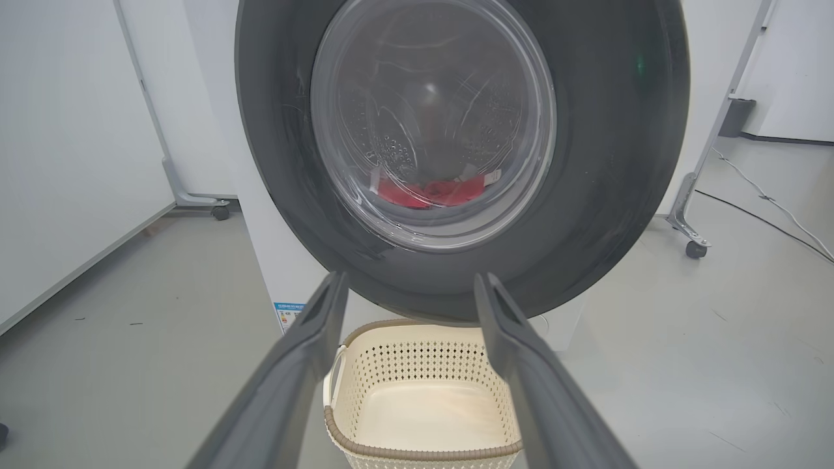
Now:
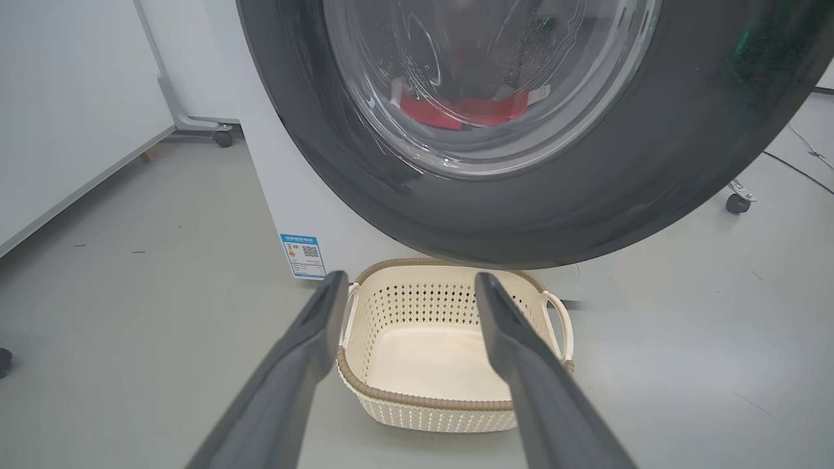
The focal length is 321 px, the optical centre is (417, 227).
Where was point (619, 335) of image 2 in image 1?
[594, 382]
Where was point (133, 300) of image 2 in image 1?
[130, 372]
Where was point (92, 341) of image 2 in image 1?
[89, 413]
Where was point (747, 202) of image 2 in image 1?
[703, 247]
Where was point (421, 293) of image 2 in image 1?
[404, 351]
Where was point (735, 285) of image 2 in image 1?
[699, 327]
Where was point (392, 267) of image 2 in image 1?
[377, 328]
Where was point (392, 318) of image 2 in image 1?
[379, 377]
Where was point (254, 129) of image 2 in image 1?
[254, 213]
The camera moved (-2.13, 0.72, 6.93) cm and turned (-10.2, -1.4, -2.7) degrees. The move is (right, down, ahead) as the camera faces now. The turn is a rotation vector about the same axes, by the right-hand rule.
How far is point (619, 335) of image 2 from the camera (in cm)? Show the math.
Match in image 1: (594, 382)
Lens distortion: small
Without the rotation = (594, 382) rotated by (10.2, 1.4, 2.7) degrees = (586, 326)
Shift in x = 586 - 619 = -33 px
Pixels from centre = 586 - 417 = 169 px
Depth = (focal length · move right - pixels from centre · move ahead) / shift = (321 · (-2.13) - 169 · 6.93) / (-33) = (-683.73 - 1171.17) / (-33) = -1854.9 / (-33) = 56.2 cm
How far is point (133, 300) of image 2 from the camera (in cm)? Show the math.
Match in image 1: (130, 372)
Lens distortion: too large to triangulate
Depth by eye ≈ 59.0 cm
